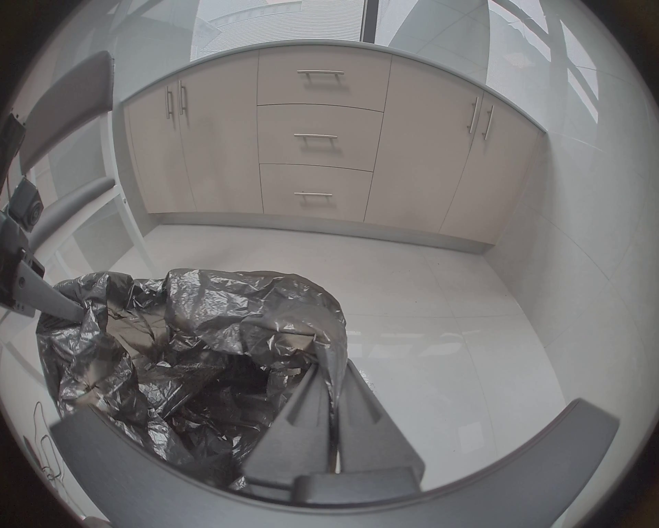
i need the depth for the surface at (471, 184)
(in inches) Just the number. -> 23.6
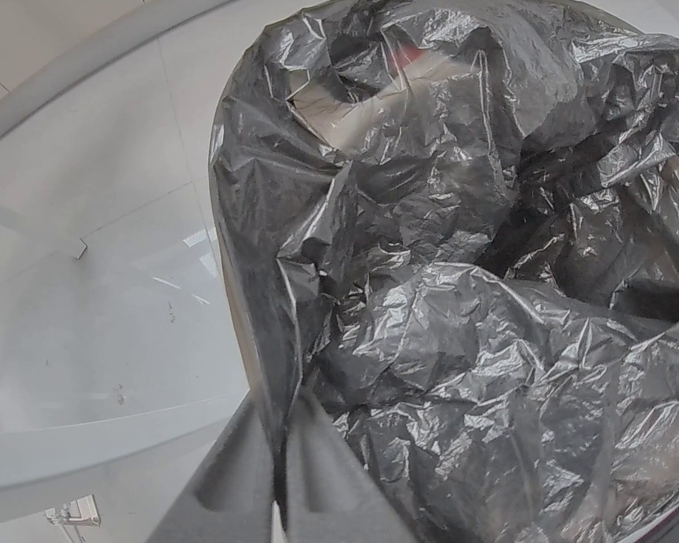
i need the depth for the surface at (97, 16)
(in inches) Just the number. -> 15.4
